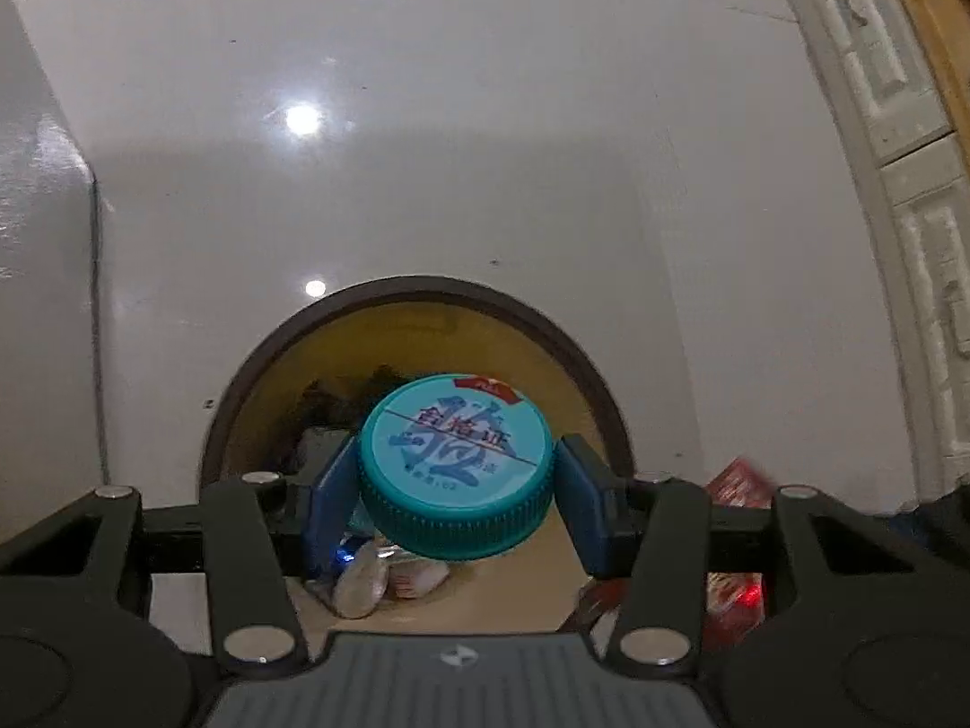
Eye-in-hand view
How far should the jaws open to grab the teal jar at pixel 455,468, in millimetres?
Around 40 millimetres.

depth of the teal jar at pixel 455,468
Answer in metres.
Around 0.132 metres.

